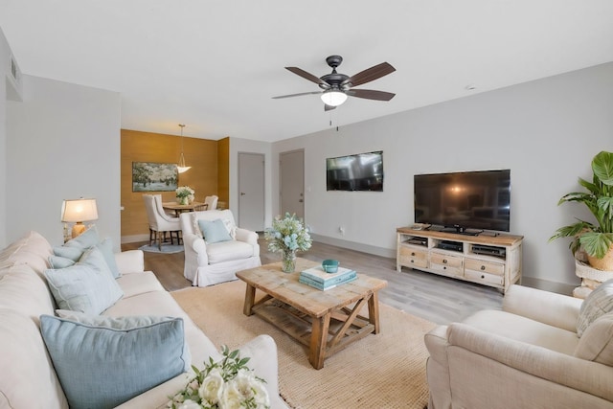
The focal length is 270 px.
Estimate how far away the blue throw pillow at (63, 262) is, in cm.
161.6
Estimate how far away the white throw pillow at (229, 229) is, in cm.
399.5
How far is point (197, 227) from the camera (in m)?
3.781
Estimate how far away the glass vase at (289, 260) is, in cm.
252.3
